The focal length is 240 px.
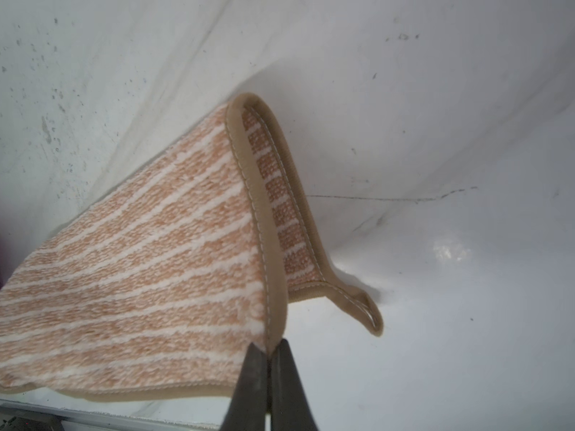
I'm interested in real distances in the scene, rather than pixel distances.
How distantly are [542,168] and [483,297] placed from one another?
57mm

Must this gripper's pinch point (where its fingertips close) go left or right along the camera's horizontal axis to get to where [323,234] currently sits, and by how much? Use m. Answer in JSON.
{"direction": "right", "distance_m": 0.026}

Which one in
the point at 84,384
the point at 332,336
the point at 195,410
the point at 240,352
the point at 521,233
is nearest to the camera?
the point at 240,352

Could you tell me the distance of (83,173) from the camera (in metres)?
0.183

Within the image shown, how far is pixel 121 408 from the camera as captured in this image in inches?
9.42

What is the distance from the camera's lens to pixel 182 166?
5.25 inches

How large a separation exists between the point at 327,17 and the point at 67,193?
0.767ft

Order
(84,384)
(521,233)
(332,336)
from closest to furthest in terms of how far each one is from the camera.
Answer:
(521,233)
(332,336)
(84,384)

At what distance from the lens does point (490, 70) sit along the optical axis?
4.06 inches

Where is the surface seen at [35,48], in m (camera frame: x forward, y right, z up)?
(0.171, -0.193, 0.119)

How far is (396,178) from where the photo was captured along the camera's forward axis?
4.77 inches

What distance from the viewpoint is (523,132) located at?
105mm

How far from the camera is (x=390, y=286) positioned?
13.3 centimetres

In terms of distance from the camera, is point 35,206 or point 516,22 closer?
point 516,22

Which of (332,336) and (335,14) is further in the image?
(332,336)

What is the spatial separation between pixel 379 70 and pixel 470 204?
70 millimetres

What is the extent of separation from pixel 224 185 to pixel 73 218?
0.181m

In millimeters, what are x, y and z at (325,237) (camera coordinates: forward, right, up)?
(137, 20, -12)

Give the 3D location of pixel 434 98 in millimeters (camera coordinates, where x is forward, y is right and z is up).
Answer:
(110, 63, 47)

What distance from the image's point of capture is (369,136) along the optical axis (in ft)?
0.394

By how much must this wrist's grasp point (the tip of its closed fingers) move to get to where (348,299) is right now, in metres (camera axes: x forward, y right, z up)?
(0.041, 0.039, 0.008)

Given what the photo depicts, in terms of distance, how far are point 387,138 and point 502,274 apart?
0.255ft

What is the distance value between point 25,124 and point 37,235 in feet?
0.322

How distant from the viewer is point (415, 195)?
120mm

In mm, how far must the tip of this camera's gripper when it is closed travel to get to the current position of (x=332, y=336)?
66

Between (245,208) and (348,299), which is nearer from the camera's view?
(245,208)

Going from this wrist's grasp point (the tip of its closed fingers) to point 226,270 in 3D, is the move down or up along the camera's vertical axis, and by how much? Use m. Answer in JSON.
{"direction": "up", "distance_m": 0.028}
